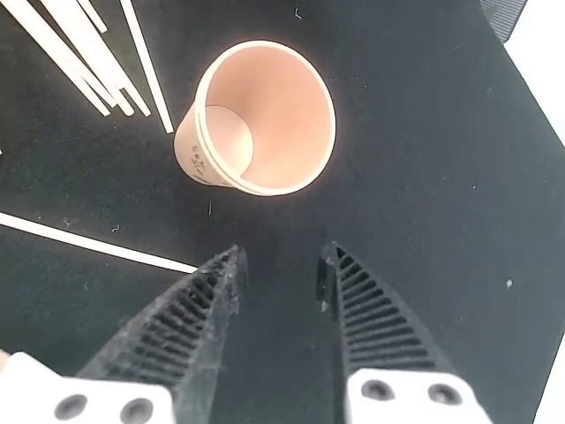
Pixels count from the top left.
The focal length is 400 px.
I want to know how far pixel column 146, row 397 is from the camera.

approximately 75 mm

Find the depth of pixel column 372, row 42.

approximately 359 mm

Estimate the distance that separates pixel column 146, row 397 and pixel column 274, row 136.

approximately 210 mm

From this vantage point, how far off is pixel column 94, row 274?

approximately 247 mm

